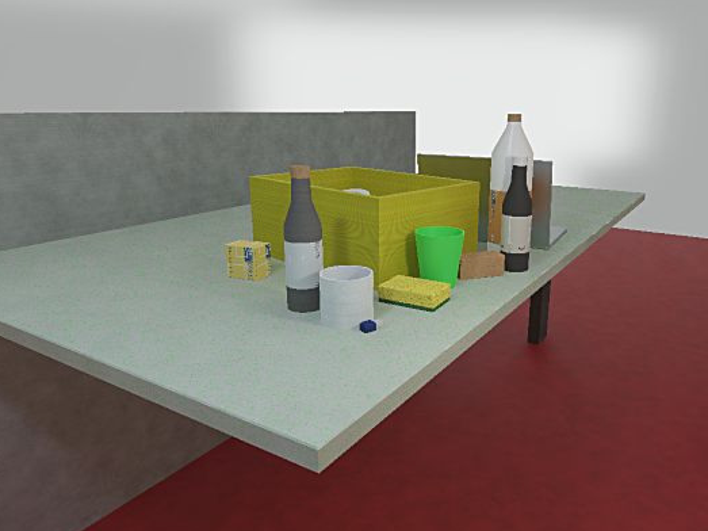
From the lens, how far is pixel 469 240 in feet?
3.78

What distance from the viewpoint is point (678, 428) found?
6.113ft

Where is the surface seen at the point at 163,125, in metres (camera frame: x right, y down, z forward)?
(-0.517, -0.386, 1.581)

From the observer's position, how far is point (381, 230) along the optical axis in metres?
0.97

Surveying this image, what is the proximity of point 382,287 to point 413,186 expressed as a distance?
0.41 metres

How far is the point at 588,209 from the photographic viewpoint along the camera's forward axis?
1733mm

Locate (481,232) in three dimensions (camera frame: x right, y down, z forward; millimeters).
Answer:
(311, -82, 1321)

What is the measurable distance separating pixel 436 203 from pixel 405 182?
24.1cm

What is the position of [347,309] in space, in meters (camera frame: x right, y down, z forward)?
(-0.009, 0.064, 0.827)

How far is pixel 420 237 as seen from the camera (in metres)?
0.97

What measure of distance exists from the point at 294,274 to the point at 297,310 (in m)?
0.06

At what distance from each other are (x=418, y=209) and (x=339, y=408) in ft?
1.63

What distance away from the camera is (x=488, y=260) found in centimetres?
105.0

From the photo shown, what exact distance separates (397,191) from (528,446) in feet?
3.48

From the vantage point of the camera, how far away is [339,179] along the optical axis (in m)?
1.39

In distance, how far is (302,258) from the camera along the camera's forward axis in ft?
2.89

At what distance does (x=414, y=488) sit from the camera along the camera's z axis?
5.456 ft

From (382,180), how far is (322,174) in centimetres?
14.5
